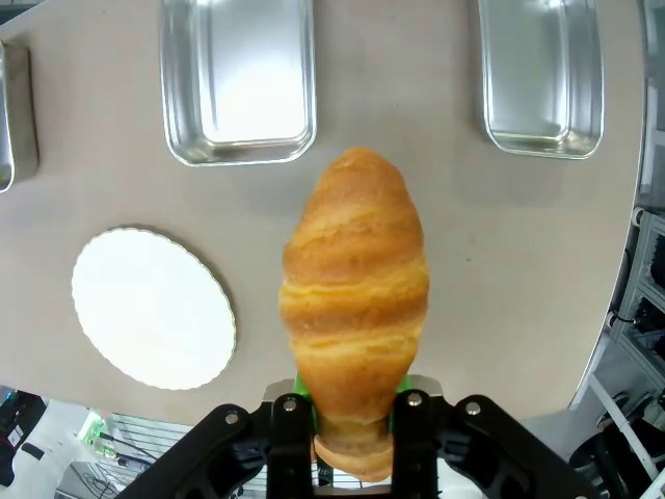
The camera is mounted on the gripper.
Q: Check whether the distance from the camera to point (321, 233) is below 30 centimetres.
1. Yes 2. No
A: 1
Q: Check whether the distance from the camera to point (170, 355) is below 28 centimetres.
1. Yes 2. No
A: 2
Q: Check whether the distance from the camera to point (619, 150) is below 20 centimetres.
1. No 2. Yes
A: 1
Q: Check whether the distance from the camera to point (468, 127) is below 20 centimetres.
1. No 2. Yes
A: 1
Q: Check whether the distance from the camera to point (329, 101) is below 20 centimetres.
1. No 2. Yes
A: 1
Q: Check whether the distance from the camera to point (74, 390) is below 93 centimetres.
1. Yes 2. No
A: 1
